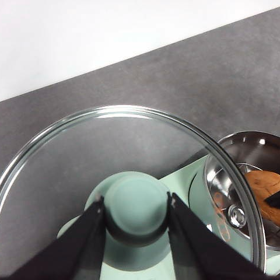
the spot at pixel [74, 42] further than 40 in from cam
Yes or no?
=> No
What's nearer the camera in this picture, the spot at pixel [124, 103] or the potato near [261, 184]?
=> The potato near [261, 184]
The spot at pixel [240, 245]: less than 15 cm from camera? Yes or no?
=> No
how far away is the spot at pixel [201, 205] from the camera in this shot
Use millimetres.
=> 363 mm
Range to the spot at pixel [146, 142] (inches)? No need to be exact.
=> 19 in
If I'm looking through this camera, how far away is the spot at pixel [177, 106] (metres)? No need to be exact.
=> 0.57 m
